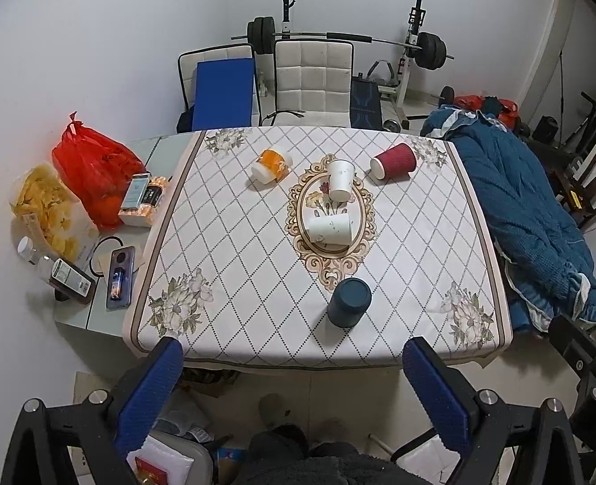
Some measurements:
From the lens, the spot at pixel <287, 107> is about one hundred thirty-nine centimetres away.
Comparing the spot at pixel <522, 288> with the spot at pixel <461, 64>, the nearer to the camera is the spot at pixel <522, 288>.
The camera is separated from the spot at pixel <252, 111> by one hundred twenty-seven centimetres.
